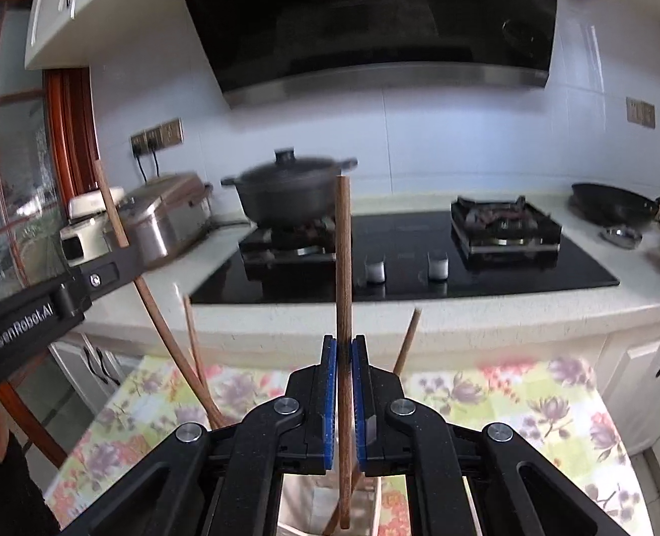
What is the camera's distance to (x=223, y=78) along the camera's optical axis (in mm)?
696

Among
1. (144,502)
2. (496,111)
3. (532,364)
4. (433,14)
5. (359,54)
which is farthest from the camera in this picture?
(496,111)

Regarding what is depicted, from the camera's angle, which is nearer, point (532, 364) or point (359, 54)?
point (532, 364)

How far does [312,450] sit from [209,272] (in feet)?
2.12

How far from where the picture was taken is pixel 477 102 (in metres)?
0.74

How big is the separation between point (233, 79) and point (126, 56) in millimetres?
630

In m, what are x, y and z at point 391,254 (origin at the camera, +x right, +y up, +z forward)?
(0.120, 0.026, 0.597)

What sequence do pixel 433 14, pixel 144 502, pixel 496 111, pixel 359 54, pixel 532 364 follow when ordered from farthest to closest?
1. pixel 496 111
2. pixel 359 54
3. pixel 433 14
4. pixel 532 364
5. pixel 144 502

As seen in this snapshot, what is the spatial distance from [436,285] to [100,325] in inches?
26.28

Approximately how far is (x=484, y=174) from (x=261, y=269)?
698 millimetres

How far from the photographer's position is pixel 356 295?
0.48 meters

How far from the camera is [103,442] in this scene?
13.54 inches

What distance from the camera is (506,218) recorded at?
22.23 inches

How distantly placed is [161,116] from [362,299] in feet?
3.23

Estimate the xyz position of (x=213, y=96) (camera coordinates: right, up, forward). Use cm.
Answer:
(-38.5, 55.5, 85.2)

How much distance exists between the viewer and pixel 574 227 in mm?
614

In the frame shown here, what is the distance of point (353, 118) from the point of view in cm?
82.7

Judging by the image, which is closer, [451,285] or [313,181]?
[451,285]

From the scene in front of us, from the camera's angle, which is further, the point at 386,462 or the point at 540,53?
the point at 540,53

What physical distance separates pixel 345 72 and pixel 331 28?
0.13m

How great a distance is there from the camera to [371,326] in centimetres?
40.8

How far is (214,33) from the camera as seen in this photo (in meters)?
0.58

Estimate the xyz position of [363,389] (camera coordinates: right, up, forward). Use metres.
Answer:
(0.010, -0.037, 0.089)
